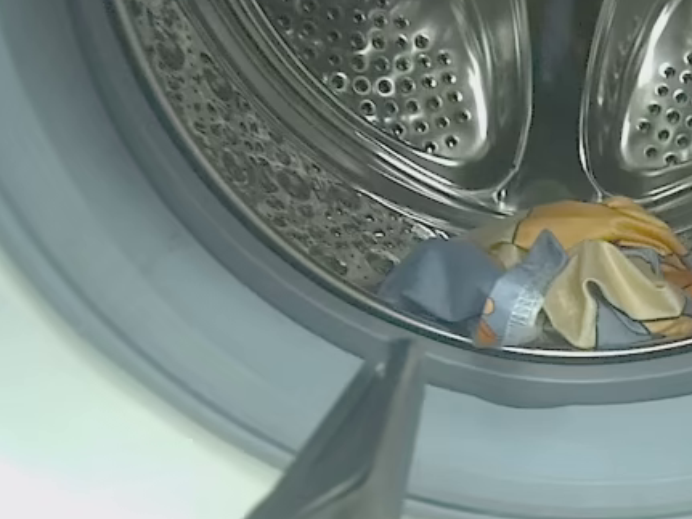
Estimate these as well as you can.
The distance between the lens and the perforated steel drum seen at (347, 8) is 52.4 cm.
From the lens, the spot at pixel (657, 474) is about 25.3 cm away.
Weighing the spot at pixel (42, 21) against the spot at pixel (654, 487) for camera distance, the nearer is the spot at pixel (42, 21).
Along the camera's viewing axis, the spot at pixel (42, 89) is 21.8 cm out.
